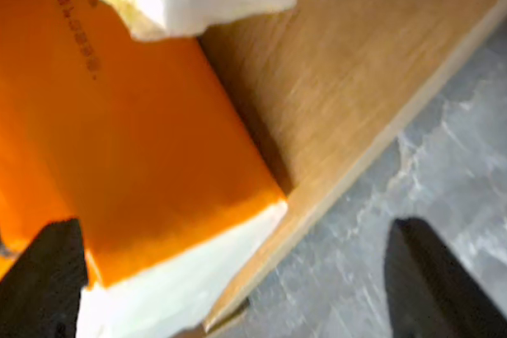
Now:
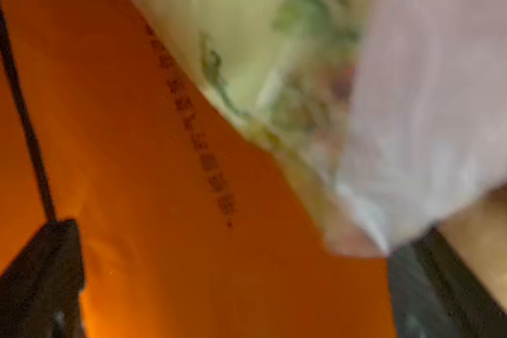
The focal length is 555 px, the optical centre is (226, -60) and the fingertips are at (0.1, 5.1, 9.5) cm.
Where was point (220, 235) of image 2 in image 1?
[88, 84]
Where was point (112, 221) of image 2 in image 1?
[1, 74]
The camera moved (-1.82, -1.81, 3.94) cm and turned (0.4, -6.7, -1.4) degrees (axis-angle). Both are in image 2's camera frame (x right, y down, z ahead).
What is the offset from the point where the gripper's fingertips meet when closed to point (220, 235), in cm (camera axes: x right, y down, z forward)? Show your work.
Same point in image 1: (88, 84)
Lens distortion: small
With the camera's turn undone = (88, 84) rotated by (-0.4, 6.7, 1.4) degrees = (152, 82)
Parallax in y = 82 - 235 = -153 px
Pixels from centre = 82 - (-60) = 142 px
Depth = (focal length * move down - pixels from centre * move ahead) / parallax = (555 * (-1.81) - 142 * 3.94) / (-153) = (-1004.55 - 559.48) / (-153) = -1564.03 / (-153) = 10.2 cm
Right of the camera ~ -0.1 cm
Down from the camera ~ 5.1 cm
Offset = (right, down, depth) - fingertips = (-0.1, 5.1, 10.2) - (0.1, 5.1, 9.5) = (-0.2, 0.0, 0.7) cm
Between the fingers? maybe
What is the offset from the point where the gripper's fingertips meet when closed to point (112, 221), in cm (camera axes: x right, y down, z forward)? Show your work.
Same point in image 1: (1, 74)
Lens distortion: small
With the camera's turn undone = (1, 74) rotated by (-0.4, 6.7, 1.4) degrees = (70, 68)
Parallax in y = 68 - 221 = -153 px
Pixels from centre = 68 - (-60) = 128 px
Depth = (focal length * move down - pixels from centre * move ahead) / parallax = (555 * (-1.81) - 128 * 3.94) / (-153) = (-1004.55 - 504.32) / (-153) = -1508.87 / (-153) = 9.9 cm
Right of the camera ~ -2.0 cm
Down from the camera ~ 4.6 cm
Offset = (right, down, depth) - fingertips = (-2.0, 4.6, 9.9) - (0.1, 5.1, 9.5) = (-2.1, -0.5, 0.4) cm
Between the fingers? maybe
